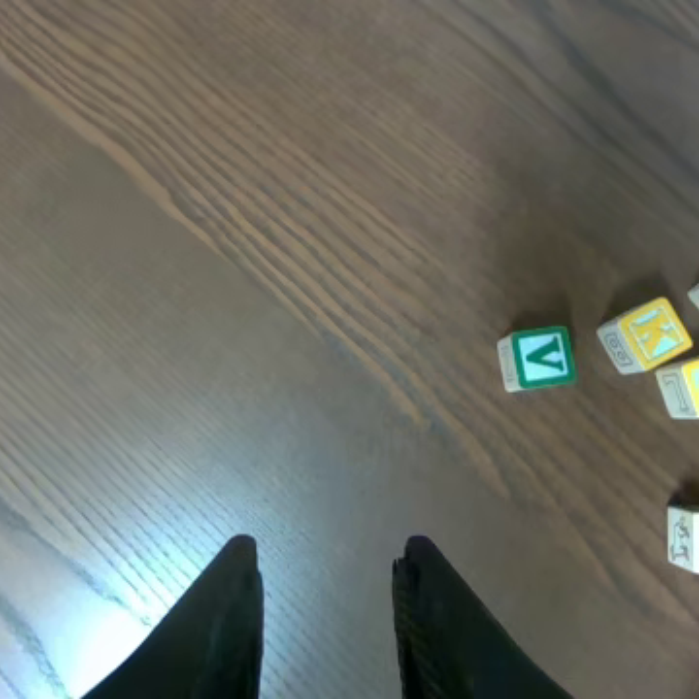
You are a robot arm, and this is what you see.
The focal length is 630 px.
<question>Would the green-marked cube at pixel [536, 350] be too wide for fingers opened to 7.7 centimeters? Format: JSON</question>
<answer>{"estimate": false}</answer>
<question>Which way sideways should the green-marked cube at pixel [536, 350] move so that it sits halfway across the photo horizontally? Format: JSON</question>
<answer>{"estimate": "left"}</answer>
